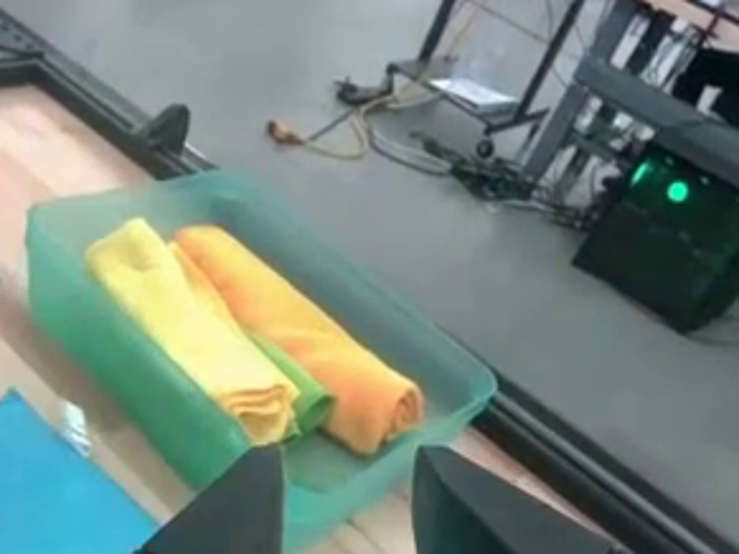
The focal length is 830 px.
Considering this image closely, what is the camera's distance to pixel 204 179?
0.59m

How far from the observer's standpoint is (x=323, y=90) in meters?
3.42

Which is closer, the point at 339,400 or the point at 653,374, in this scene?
the point at 339,400

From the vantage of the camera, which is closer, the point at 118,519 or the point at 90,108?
the point at 118,519

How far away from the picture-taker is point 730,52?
9.703 feet

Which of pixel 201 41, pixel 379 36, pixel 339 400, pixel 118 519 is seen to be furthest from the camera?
pixel 379 36

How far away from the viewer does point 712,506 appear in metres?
2.13

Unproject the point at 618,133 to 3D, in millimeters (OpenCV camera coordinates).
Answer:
(905, -524, 3222)

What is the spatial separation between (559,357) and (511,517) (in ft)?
7.93

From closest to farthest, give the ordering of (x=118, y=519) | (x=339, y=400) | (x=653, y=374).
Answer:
(x=118, y=519) → (x=339, y=400) → (x=653, y=374)

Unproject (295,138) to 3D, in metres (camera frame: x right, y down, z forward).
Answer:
(-0.270, -0.487, 2.957)

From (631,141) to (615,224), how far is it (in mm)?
428

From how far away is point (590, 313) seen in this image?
8.903ft

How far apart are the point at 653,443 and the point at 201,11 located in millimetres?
2616

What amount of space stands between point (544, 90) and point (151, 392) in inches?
136.08

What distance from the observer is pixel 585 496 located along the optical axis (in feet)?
1.81

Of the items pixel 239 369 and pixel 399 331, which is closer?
pixel 239 369

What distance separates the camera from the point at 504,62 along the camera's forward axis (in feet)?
12.85

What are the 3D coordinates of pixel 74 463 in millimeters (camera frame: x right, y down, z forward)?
(-157, 99, 421)

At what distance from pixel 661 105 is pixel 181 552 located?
3.03 meters

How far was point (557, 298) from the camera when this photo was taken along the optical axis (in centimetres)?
271.6

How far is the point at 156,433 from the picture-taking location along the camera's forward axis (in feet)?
1.46

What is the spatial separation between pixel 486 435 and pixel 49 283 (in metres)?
0.31
